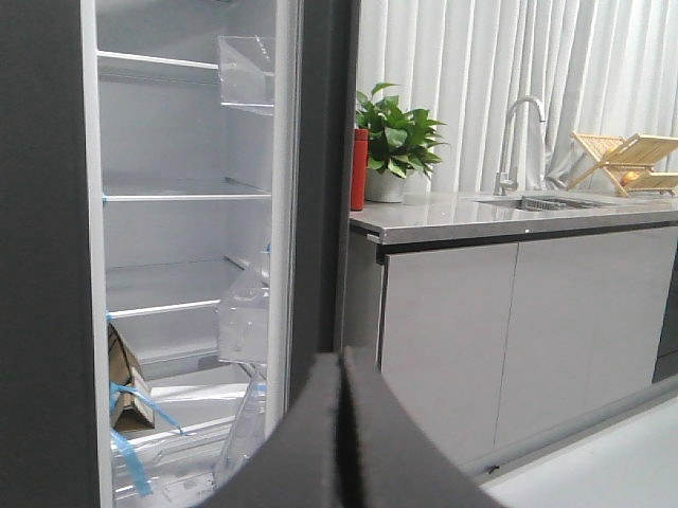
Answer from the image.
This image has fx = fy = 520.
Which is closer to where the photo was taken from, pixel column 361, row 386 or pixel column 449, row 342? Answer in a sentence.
Pixel column 361, row 386 is in front.

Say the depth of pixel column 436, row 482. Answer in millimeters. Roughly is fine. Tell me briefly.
Maybe 68 mm.

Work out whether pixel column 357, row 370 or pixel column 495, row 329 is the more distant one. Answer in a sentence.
The farther one is pixel column 495, row 329.

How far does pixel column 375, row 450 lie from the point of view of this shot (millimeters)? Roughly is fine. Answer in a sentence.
It's 75 mm away.

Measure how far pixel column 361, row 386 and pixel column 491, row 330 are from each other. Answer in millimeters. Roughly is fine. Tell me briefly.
About 1478 mm apart.

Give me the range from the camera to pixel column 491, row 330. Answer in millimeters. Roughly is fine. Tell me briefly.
Somewhere near 1493 mm.

